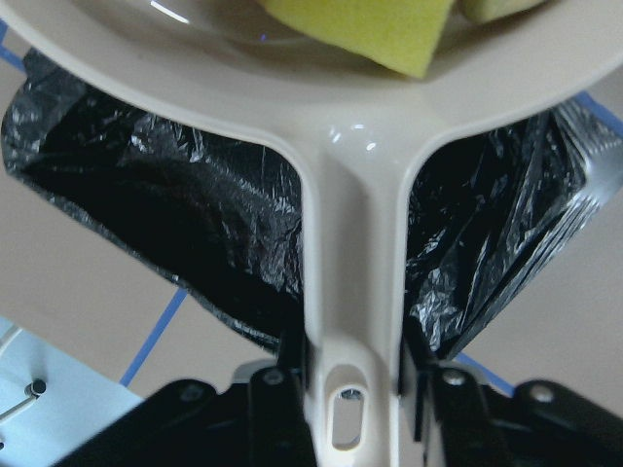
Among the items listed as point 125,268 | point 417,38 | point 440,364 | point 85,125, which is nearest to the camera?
point 440,364

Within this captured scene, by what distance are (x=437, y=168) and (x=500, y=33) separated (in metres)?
0.183

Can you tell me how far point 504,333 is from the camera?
1.325 feet

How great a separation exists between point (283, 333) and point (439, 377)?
52 millimetres

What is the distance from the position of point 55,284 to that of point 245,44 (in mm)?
369

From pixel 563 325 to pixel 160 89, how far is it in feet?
1.304

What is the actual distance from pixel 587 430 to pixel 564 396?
1.0 centimetres

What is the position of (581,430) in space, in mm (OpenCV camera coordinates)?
(54, 41, 92)

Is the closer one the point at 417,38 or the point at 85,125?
the point at 417,38

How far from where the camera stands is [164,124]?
33.9 cm

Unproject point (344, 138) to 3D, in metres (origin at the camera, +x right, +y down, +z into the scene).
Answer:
(0.009, -0.029, 0.137)

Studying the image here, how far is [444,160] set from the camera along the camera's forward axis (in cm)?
33.3

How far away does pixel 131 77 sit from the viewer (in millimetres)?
124

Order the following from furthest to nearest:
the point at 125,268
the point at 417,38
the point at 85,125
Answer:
the point at 125,268, the point at 85,125, the point at 417,38

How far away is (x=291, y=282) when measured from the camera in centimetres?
36.8

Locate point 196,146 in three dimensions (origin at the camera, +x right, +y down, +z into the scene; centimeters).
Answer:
(-9.1, -6.6, 34.4)

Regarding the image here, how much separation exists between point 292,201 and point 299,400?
0.260 m

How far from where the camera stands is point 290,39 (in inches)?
6.31

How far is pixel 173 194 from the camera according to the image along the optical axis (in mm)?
354

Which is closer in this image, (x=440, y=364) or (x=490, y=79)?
(x=440, y=364)

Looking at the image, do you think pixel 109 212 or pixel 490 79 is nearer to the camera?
pixel 490 79

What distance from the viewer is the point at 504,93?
0.139 metres

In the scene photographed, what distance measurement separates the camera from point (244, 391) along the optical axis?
0.350 feet
